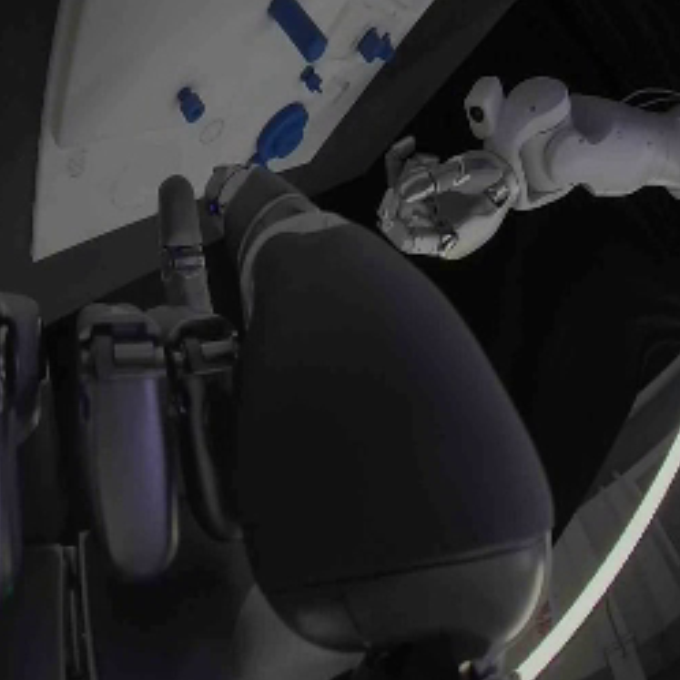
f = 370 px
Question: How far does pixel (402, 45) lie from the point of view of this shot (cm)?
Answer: It's about 39.0 cm away.

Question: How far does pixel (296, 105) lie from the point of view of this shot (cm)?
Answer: It's about 31.0 cm away.

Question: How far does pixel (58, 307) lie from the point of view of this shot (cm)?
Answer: It's about 27.7 cm away.

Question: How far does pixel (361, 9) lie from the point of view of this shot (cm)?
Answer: It's about 25.5 cm away.

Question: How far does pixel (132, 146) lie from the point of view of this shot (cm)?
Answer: It's about 19.2 cm away.

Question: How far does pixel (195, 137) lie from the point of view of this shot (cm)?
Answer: It's about 23.8 cm away.

